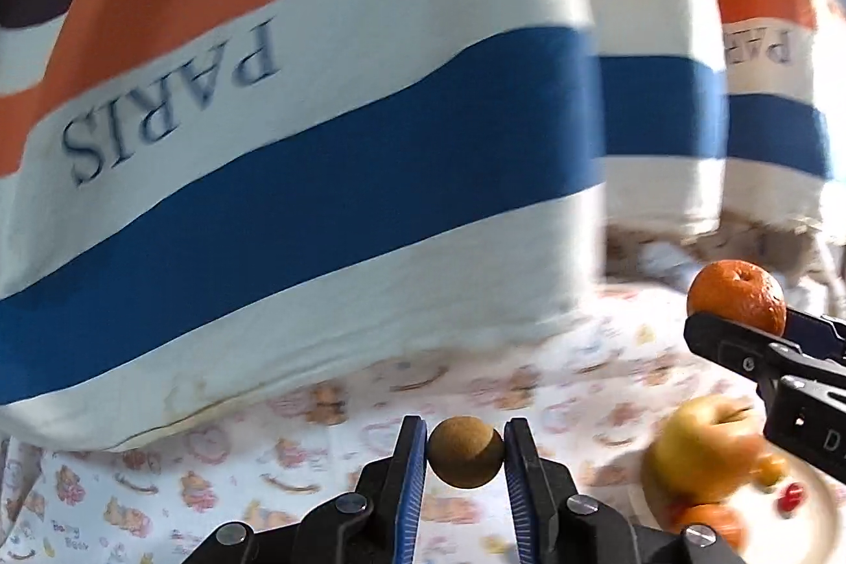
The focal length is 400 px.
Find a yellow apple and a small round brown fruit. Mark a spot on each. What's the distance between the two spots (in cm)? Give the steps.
Yellow apple: pixel (696, 455), depth ≈ 22.9 cm
Small round brown fruit: pixel (466, 452), depth ≈ 11.3 cm
Offset across the image ≈ 16.9 cm
Depth offset = 22.9 − 11.3 = 11.6 cm
Total distance = √(offset across the image² + depth offset²) = √(16.9² + 11.6²) = 20.5 cm
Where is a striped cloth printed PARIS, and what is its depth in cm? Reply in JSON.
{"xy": [307, 152], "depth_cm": 14.8}
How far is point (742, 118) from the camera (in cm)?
25.5
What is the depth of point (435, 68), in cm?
13.0
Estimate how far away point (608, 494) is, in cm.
27.9
